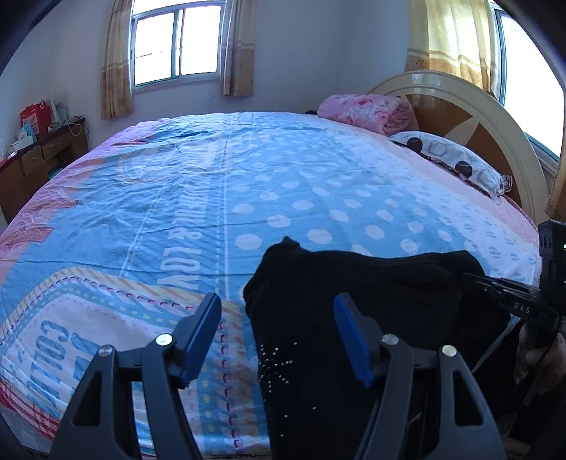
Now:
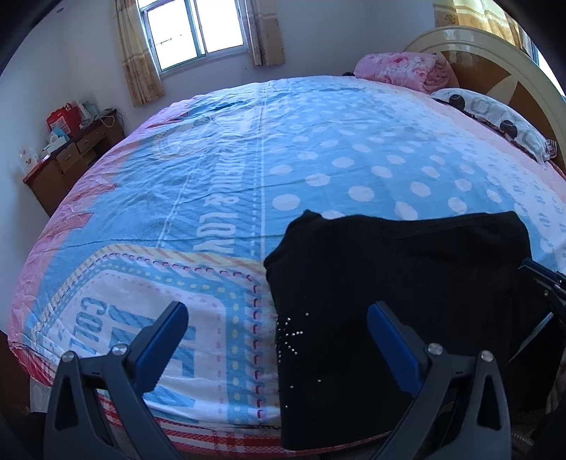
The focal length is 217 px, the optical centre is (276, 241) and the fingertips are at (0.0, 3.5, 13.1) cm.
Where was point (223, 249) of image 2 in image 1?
[188, 285]
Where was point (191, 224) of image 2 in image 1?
[155, 256]
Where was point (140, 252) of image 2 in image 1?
[103, 280]
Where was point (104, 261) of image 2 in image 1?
[65, 284]
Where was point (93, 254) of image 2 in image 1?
[53, 274]
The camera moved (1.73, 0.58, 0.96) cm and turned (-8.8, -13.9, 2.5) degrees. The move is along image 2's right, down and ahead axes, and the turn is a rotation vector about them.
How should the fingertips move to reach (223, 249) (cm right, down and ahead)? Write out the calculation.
In image 1: (188, 285)
Lens distortion: too large to triangulate
Estimated depth ≈ 21.0 cm
Right of the camera ≈ -5.3 cm
Down from the camera ≈ 0.7 cm
From the fingertips = (right, down, depth) - fingertips = (-5.3, 0.7, 21.0) - (0.0, 3.5, 13.1) = (-5.3, -2.8, 7.9) cm
Between the fingers? no
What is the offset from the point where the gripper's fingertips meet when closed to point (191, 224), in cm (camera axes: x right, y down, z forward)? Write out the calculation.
In image 1: (155, 256)
Lens distortion: too large to triangulate
Estimated depth ≈ 23.9 cm
Right of the camera ≈ -9.9 cm
Down from the camera ≈ -2.0 cm
From the fingertips = (right, down, depth) - fingertips = (-9.9, -2.0, 23.9) - (0.0, 3.5, 13.1) = (-9.9, -5.5, 10.8) cm
Between the fingers? no
